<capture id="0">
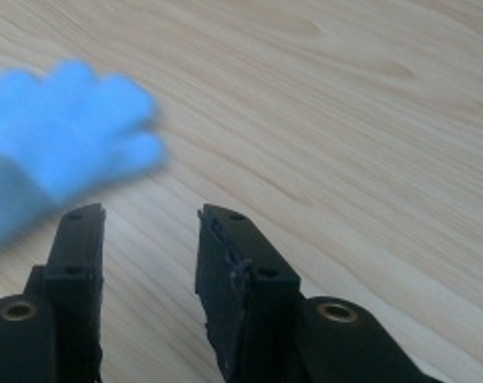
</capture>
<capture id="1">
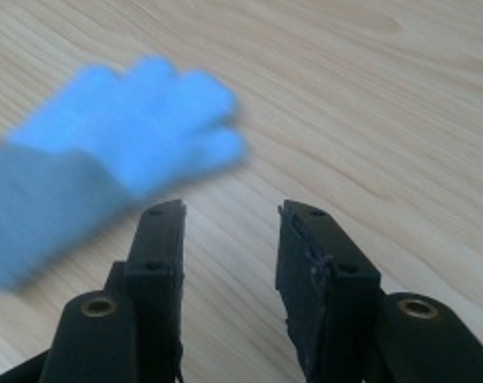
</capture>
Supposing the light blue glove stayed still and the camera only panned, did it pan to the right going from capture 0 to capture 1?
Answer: no
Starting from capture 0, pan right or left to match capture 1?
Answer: left
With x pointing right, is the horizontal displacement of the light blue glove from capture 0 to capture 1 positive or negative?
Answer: positive
